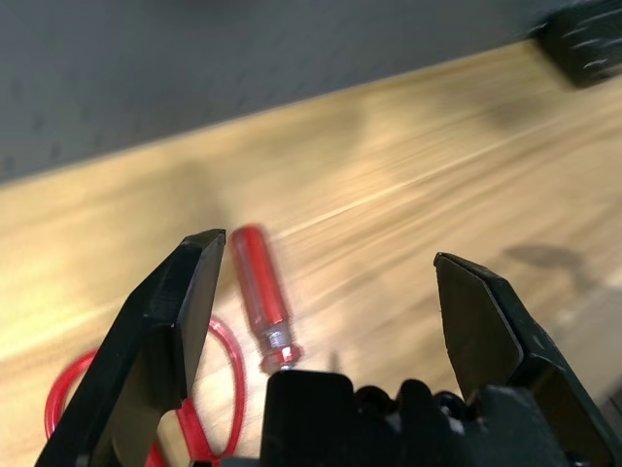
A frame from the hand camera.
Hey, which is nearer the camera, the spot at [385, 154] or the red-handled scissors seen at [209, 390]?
red-handled scissors seen at [209, 390]
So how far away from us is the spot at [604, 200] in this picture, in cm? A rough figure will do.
29
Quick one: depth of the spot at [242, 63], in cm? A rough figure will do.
24
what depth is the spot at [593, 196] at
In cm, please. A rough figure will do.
29
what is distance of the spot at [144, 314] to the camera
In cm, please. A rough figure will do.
8
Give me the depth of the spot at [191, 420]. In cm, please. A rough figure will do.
20
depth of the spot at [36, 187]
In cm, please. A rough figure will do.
23
